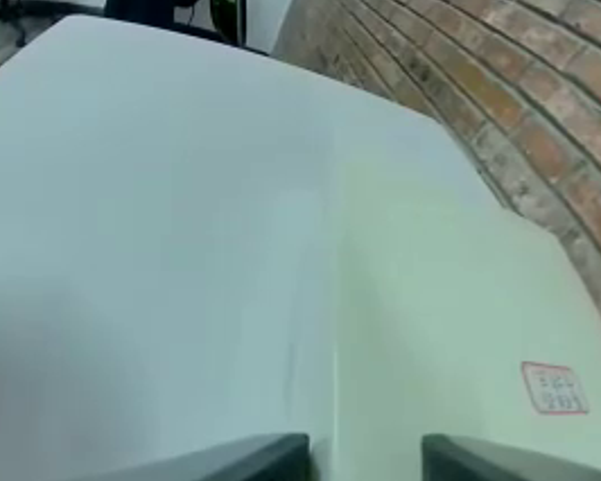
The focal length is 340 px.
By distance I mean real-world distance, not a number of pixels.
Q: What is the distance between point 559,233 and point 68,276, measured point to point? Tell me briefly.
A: I get 46.7 cm.
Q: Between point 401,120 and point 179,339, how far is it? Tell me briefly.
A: Around 46.0 cm, point to point.
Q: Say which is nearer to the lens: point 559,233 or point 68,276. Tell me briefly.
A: Closer: point 68,276
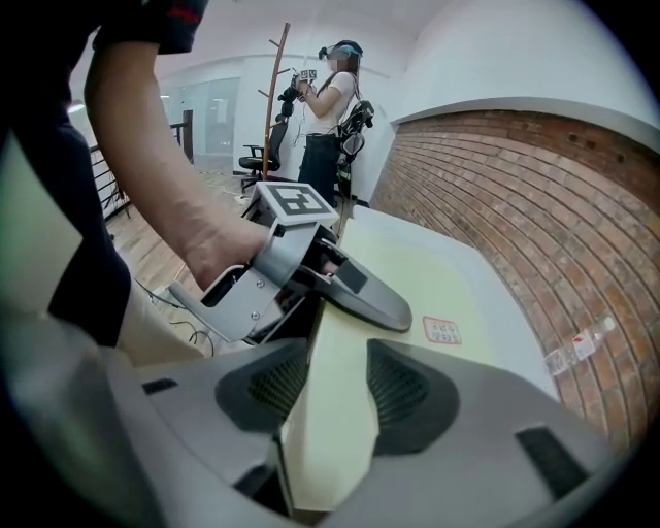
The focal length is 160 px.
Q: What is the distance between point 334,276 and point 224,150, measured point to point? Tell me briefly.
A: I get 369.2 cm.
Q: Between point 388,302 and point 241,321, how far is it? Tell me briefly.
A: Around 10.6 cm, point to point.
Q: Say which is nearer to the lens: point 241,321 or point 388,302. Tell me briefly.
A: Closer: point 241,321
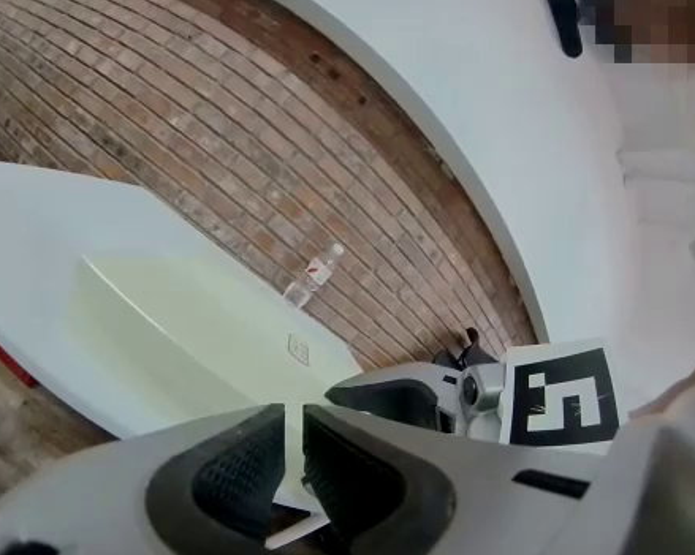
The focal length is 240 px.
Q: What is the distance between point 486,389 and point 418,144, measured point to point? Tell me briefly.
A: I get 81.7 cm.
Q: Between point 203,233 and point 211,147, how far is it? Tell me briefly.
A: Around 24.3 cm, point to point.
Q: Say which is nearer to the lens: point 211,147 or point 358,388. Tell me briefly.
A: Closer: point 358,388
